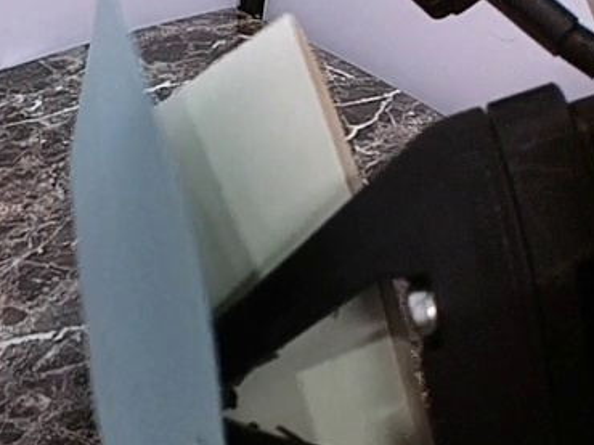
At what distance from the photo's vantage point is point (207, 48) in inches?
25.61

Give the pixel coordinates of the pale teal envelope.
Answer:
(138, 307)

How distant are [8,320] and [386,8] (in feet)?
1.998

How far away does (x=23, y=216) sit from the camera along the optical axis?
0.383m

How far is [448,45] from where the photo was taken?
66.7 centimetres

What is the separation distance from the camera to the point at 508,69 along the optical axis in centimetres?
62.4

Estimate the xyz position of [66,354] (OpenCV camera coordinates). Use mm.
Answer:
(-137, 79, 304)

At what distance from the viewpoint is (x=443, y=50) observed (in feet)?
2.213

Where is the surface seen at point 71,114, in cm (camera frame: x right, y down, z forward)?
(-21.6, -10.7, 49.6)

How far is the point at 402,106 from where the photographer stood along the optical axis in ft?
2.035

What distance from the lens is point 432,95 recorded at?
0.713 metres

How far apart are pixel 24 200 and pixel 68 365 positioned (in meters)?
0.163

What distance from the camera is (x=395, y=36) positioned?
0.713 meters
